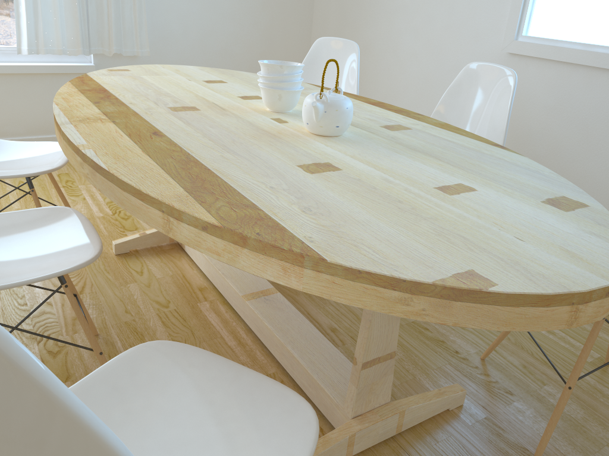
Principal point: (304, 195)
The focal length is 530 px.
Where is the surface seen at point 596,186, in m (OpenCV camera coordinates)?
(1.38, -0.04, 2.48)

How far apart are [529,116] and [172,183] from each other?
224 cm

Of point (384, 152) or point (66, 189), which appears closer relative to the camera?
point (384, 152)

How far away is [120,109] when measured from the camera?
1592 mm

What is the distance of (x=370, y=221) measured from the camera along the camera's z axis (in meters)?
0.96

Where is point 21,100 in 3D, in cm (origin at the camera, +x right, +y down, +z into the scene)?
(-179, -60, 332)

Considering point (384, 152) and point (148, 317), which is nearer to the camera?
point (384, 152)

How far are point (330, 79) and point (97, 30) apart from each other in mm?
1633

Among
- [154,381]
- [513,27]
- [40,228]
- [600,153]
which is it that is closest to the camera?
[154,381]

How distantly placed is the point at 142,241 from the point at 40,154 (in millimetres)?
547

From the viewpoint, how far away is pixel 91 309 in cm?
186

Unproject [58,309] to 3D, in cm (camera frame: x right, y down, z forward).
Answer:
(-86, 40, 184)

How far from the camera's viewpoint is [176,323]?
1.82 m

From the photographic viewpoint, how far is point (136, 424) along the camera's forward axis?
0.83 meters

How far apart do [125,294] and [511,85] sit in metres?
1.66

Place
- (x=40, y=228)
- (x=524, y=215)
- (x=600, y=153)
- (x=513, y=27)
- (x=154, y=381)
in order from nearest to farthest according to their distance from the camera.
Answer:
(x=154, y=381)
(x=524, y=215)
(x=40, y=228)
(x=600, y=153)
(x=513, y=27)

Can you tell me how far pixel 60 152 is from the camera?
6.45ft

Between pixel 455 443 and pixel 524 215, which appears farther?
pixel 455 443

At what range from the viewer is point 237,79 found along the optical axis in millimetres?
2288

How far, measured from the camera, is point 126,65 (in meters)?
3.59

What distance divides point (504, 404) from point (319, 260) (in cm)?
110

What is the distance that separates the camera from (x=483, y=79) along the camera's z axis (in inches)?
84.3

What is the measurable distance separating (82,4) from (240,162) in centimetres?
258
